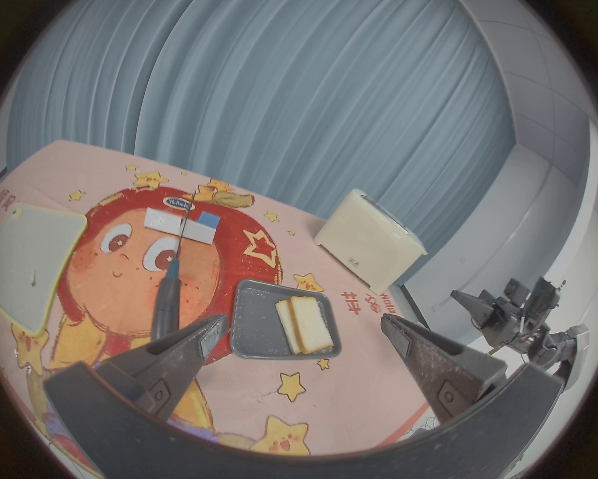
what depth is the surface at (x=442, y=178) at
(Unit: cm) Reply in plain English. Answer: From the viewpoint of this photo, the surface at (x=442, y=178) is 110.7cm away.
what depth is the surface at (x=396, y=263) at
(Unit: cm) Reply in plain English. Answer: From the viewpoint of this photo, the surface at (x=396, y=263) is 33.7cm away.
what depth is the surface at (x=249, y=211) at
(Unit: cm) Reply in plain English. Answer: From the viewpoint of this photo, the surface at (x=249, y=211) is 37.9cm away.
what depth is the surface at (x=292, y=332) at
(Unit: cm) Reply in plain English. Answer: From the viewpoint of this photo, the surface at (x=292, y=332) is 19.6cm away.
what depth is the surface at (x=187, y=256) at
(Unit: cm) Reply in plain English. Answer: From the viewpoint of this photo, the surface at (x=187, y=256) is 21.2cm away.
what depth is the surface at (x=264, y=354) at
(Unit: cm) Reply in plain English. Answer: From the viewpoint of this photo, the surface at (x=264, y=354) is 16.6cm away.
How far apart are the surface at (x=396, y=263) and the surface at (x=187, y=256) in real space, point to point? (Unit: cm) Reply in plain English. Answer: Measured point to point, the surface at (x=396, y=263) and the surface at (x=187, y=256) are 40.7cm apart.
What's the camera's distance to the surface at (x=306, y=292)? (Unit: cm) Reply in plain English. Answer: The distance between the lens and the surface at (x=306, y=292) is 26.6cm.
